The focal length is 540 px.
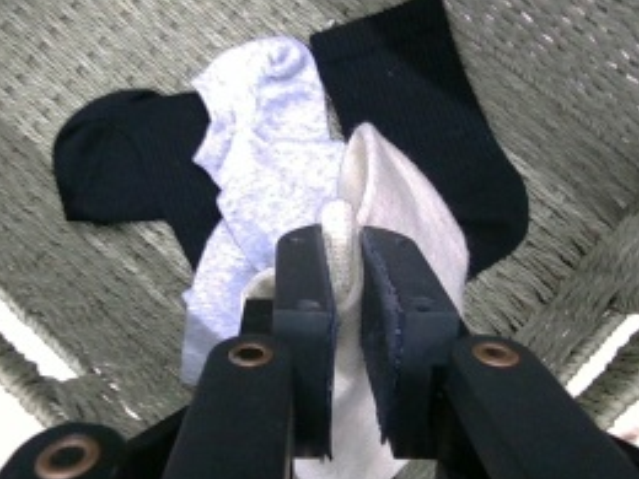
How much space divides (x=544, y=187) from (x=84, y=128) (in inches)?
9.85

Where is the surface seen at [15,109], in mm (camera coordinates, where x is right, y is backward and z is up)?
(-178, -302, 76)

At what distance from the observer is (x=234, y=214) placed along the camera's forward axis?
264 millimetres

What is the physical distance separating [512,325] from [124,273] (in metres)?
0.213

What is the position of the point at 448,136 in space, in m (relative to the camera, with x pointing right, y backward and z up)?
(0.067, -0.284, 0.054)

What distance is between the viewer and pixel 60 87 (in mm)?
302

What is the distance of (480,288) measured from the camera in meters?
0.287

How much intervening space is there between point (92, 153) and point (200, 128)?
64mm

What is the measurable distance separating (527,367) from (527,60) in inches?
9.71

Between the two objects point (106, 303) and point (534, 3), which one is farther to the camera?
point (106, 303)

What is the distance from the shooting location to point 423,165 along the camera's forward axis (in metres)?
0.284

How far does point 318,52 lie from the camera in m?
0.288

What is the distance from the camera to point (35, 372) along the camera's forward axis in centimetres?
19.0

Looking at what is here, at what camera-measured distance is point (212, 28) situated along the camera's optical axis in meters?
0.301

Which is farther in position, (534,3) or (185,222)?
(185,222)

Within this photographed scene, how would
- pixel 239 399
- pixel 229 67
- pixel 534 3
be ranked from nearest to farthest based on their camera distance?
pixel 239 399 < pixel 534 3 < pixel 229 67

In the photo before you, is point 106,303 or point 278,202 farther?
point 106,303

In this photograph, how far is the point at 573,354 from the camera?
0.726ft

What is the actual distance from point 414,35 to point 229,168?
0.396 ft

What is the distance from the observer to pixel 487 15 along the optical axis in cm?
26.8

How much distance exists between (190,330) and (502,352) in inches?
8.63

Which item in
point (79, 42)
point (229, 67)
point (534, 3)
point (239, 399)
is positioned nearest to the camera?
point (239, 399)

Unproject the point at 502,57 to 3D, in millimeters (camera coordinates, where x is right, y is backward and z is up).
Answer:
(97, -289, 97)
